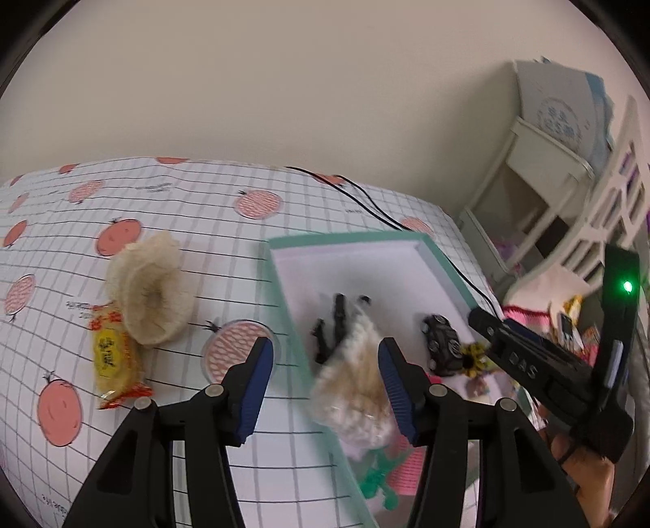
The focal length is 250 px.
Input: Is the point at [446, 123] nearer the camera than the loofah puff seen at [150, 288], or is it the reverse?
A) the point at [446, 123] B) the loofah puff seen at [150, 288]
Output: B
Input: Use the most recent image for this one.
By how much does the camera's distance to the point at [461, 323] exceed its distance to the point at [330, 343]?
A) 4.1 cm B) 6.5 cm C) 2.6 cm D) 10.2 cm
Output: B
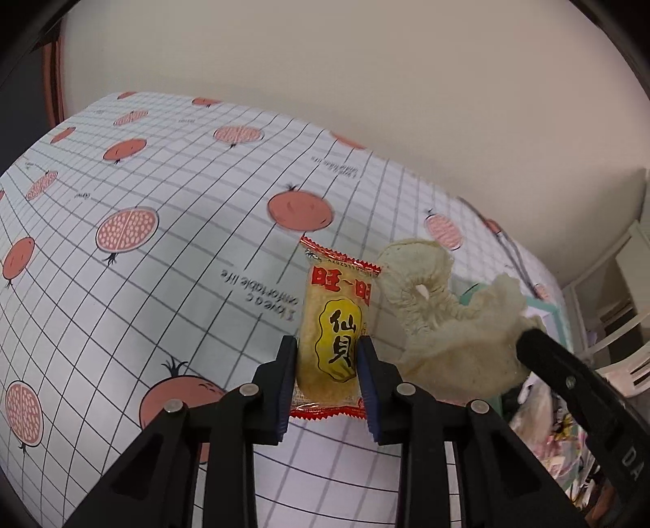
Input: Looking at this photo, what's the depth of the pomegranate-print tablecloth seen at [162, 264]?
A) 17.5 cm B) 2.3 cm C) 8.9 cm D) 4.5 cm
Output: A
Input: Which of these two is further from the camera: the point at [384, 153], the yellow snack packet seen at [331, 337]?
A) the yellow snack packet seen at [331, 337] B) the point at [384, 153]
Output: B
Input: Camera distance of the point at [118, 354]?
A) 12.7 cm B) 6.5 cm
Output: A
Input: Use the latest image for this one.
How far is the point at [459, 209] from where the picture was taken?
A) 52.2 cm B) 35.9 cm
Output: B
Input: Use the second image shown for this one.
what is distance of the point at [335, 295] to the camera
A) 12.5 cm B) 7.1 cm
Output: A
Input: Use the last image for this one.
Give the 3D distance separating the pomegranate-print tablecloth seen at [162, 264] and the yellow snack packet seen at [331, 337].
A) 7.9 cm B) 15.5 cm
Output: B
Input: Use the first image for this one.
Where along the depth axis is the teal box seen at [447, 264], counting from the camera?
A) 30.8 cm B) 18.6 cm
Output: A
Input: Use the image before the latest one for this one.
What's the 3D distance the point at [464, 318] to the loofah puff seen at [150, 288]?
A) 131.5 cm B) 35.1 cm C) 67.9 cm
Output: B
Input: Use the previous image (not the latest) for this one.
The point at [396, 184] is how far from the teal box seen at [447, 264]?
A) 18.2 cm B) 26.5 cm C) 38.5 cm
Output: B
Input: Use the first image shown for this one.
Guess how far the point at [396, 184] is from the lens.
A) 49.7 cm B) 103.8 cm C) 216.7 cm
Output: A
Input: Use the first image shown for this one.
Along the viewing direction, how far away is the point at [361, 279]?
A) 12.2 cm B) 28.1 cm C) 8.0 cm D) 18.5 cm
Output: B
